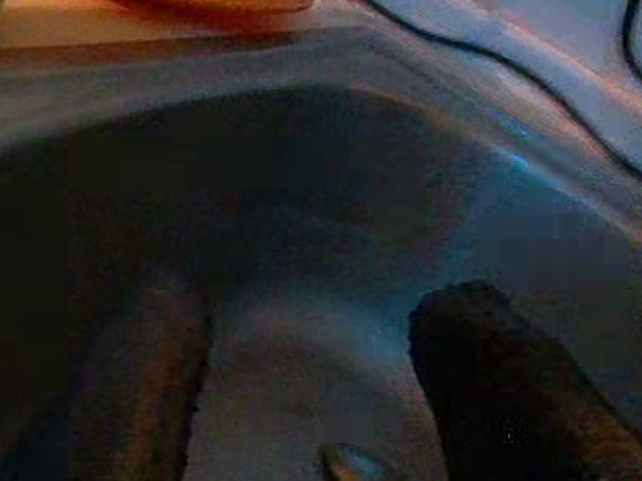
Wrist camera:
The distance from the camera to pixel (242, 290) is 36.3 cm.
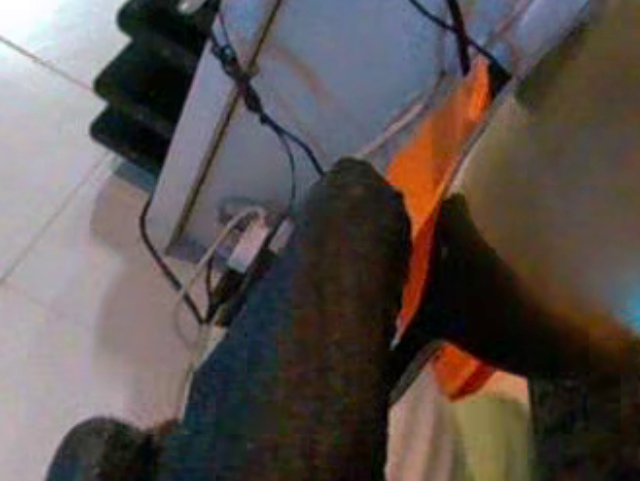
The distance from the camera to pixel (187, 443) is 6.7 cm.
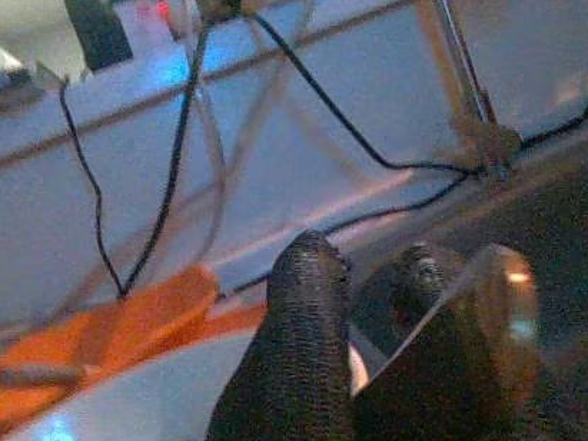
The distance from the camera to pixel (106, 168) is 51.8 cm.
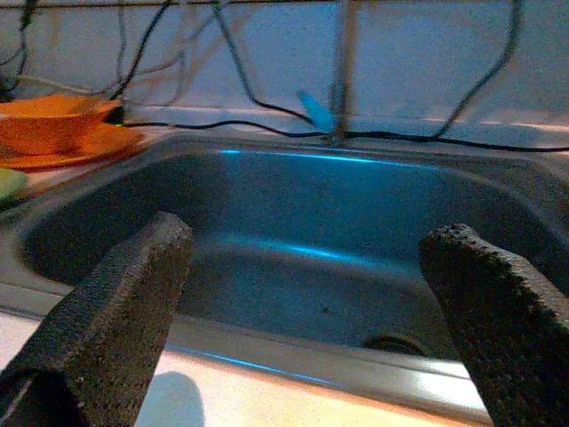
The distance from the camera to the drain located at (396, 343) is 41.3 cm.
